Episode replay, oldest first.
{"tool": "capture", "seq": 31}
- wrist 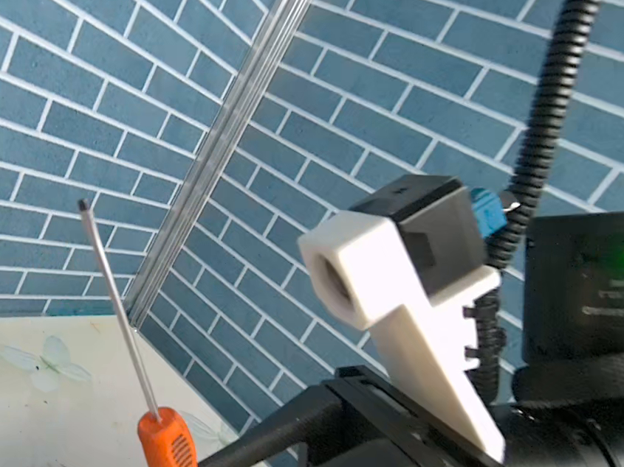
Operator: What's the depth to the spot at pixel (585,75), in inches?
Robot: Approximately 24.8 in
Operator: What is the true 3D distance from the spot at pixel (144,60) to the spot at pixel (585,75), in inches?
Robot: Approximately 17.9 in
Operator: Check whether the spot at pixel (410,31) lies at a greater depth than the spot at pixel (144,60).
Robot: Yes
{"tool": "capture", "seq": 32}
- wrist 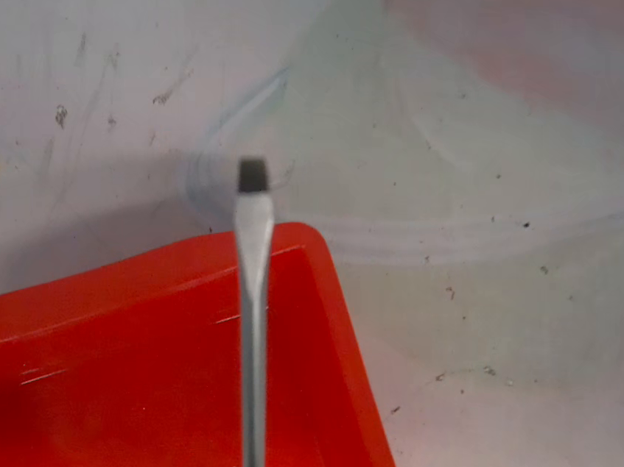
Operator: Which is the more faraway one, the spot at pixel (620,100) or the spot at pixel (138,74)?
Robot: The spot at pixel (620,100)
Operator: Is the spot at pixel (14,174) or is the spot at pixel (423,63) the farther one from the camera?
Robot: The spot at pixel (423,63)
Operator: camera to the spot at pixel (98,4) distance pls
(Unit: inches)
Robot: Approximately 8.9 in
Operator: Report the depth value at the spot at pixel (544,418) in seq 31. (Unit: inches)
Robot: Approximately 9.0 in
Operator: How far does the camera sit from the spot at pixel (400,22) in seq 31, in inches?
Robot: Approximately 27.4 in
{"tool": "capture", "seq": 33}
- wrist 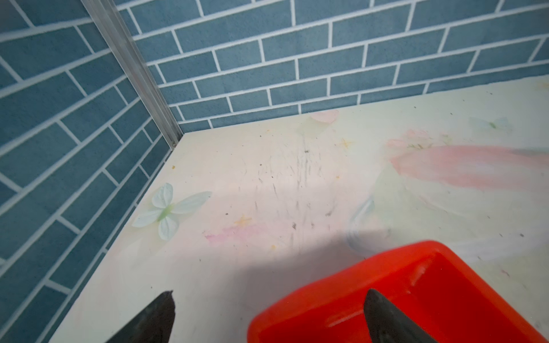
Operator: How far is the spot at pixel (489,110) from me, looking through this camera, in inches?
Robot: Approximately 11.4 in
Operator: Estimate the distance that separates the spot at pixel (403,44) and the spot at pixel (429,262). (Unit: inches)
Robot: Approximately 14.5 in
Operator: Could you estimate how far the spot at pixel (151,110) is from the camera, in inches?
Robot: Approximately 16.3 in
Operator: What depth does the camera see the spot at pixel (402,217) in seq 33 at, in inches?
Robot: Approximately 7.9 in
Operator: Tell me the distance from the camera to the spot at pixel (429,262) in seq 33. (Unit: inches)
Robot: Approximately 5.1 in
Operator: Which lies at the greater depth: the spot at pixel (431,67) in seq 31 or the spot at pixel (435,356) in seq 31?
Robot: The spot at pixel (431,67) in seq 31
